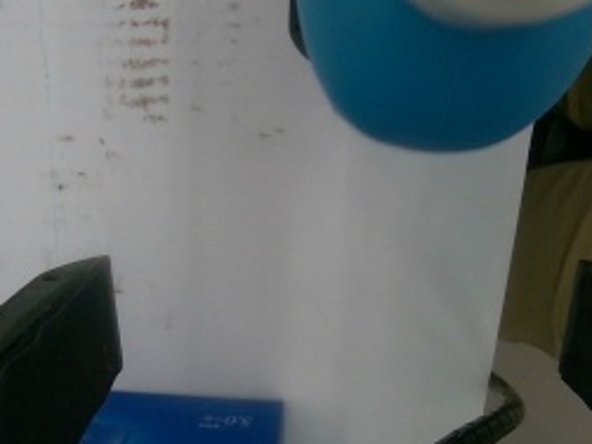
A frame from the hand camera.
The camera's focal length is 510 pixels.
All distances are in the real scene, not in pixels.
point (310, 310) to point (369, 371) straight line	6.0 centimeters
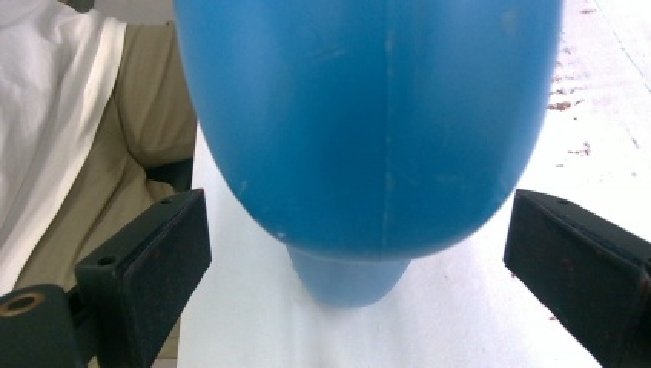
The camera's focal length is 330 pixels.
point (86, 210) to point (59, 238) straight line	3.1 centimeters
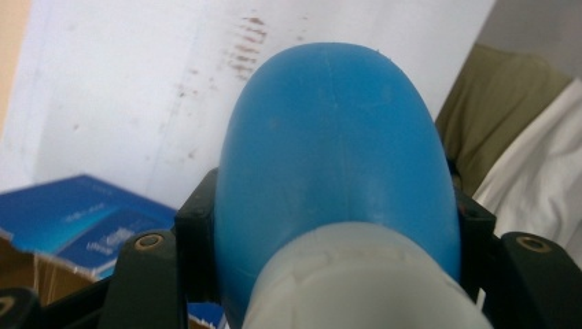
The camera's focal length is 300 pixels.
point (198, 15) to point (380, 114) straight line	34.4 centimeters
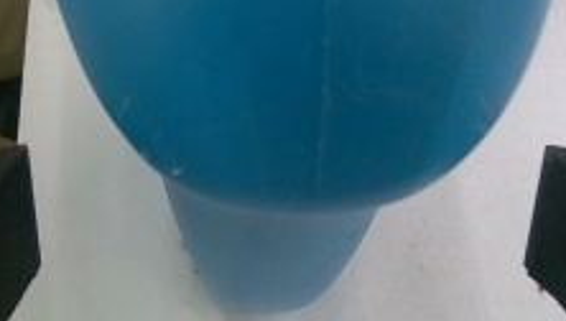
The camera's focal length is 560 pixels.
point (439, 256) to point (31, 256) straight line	14.3 centimeters
